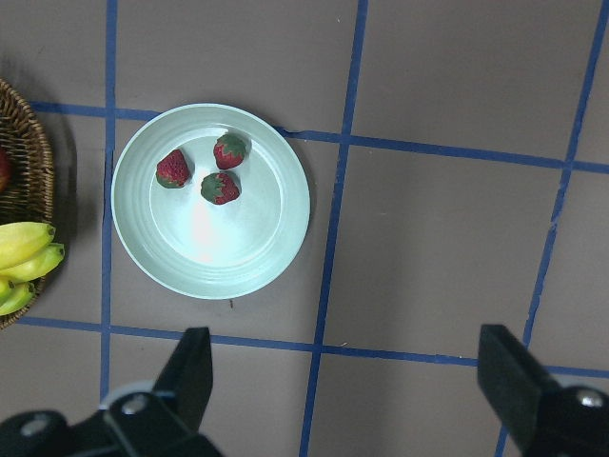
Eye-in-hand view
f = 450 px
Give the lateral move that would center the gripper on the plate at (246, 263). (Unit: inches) It's 3.5in to the left.
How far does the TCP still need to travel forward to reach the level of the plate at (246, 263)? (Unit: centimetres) Around 30.9cm to go.
